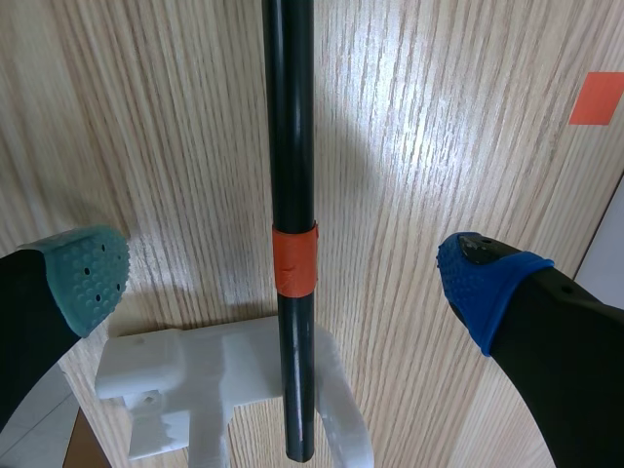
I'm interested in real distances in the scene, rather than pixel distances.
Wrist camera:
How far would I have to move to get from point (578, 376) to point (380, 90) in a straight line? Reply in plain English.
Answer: My estimate is 8.9 cm.
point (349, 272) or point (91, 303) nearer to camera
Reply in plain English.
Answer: That would be point (91, 303).
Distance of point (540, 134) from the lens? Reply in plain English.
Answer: That's 14.0 cm.
